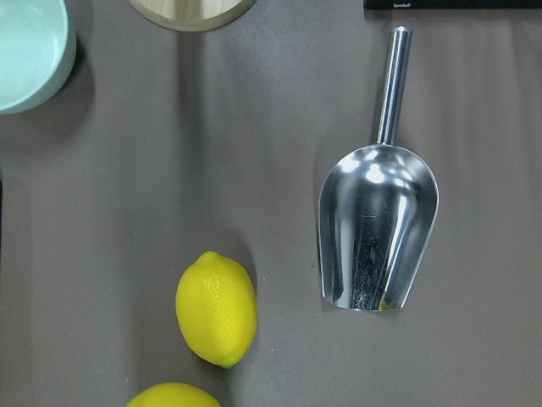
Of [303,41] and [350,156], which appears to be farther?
[303,41]

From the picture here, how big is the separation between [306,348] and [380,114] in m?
0.21

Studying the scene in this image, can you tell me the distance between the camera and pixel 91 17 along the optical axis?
14.47 inches

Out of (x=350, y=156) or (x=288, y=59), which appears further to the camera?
(x=288, y=59)

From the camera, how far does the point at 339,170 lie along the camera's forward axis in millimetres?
321

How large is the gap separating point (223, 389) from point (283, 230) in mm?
153

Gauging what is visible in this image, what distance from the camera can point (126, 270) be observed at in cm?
35.7

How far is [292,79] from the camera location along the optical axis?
36.4 centimetres

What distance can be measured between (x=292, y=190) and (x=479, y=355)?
225 millimetres

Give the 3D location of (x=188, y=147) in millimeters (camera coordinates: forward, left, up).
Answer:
(362, 77, 51)

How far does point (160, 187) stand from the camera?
1.181 ft

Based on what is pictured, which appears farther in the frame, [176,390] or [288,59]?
[288,59]

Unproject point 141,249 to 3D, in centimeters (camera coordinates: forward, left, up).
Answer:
(35.8, 12.0, -4.3)

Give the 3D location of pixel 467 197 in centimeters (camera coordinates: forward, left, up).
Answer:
(35.8, -17.8, 0.4)

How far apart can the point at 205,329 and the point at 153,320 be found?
0.08 meters

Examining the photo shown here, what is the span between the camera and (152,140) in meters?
0.36

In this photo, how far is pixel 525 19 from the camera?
365 mm

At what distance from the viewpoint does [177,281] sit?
0.36m

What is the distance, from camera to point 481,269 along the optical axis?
0.35 metres

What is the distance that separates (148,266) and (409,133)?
26.8 cm

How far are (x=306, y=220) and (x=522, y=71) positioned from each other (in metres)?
0.24
